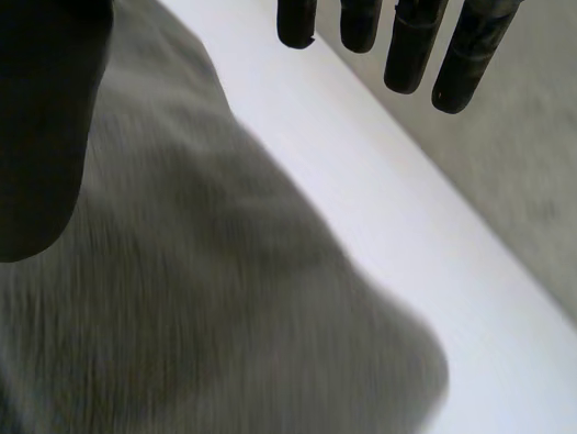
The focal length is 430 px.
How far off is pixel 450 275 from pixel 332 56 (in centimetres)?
39.1

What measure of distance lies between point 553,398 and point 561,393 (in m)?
0.020

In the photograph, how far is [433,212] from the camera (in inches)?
21.18

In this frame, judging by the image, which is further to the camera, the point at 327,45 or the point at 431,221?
the point at 327,45

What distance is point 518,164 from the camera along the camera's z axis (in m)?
0.595

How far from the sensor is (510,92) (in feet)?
1.919

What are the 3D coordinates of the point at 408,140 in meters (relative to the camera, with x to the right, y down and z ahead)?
(0.182, -0.117, 0.657)

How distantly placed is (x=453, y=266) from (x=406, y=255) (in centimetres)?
7.3

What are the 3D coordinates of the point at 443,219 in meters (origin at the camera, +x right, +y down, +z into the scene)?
(0.192, 0.002, 0.542)

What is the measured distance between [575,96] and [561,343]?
0.306m

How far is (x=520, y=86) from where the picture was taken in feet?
1.895

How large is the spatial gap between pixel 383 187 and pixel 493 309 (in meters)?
0.179

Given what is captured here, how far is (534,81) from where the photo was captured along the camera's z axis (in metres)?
0.567

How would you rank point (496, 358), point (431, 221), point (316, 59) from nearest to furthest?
point (496, 358) → point (431, 221) → point (316, 59)

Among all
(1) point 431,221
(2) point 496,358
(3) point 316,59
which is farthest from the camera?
(3) point 316,59

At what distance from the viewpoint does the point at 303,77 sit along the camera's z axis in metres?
0.548

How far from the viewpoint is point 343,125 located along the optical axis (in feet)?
1.765

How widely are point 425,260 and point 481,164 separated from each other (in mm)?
237

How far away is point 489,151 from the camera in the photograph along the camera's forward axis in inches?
24.11

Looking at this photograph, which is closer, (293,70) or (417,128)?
(293,70)

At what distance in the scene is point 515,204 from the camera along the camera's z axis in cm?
60.5

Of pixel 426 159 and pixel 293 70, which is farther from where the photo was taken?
pixel 426 159

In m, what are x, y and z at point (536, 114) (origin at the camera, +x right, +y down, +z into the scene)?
(0.329, -0.135, 0.572)
